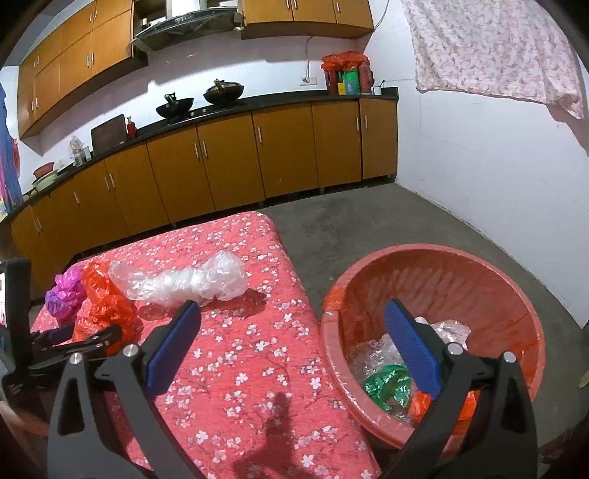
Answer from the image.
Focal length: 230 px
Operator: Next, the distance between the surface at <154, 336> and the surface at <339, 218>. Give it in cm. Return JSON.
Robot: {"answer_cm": 141.1}
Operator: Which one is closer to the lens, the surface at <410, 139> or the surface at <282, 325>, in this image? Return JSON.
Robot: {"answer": "surface at <282, 325>"}
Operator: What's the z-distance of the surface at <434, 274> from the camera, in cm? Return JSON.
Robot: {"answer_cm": 29.4}
